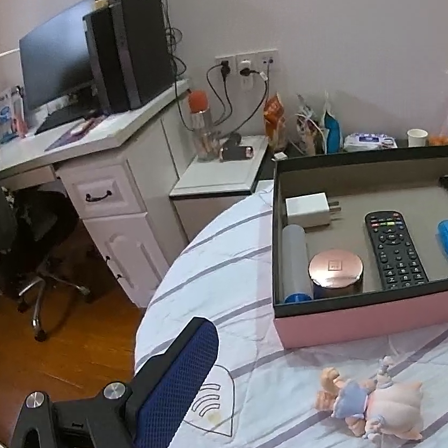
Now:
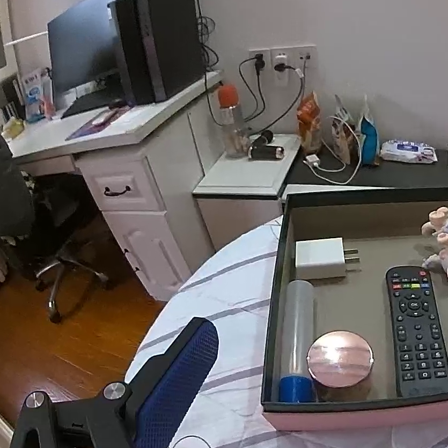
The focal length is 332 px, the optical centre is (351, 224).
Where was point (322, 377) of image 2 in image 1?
[322, 281]
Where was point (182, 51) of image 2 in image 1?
[153, 60]
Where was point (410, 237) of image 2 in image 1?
[383, 191]
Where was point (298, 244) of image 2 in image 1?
[288, 201]
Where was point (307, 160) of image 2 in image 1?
[275, 157]
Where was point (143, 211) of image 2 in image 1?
[124, 215]
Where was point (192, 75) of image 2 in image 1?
[163, 83]
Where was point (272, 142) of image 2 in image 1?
[241, 143]
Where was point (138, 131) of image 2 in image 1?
[119, 134]
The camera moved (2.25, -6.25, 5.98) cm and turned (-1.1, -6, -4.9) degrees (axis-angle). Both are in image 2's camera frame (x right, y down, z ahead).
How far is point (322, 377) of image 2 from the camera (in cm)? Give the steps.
Same point in image 1: (322, 281)
Lens distortion: too large to triangulate
Depth by eye ≈ 20.3 cm
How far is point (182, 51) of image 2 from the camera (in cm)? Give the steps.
Same point in image 1: (153, 60)
Lens distortion: too large to triangulate
Depth by eye ≈ 85.5 cm
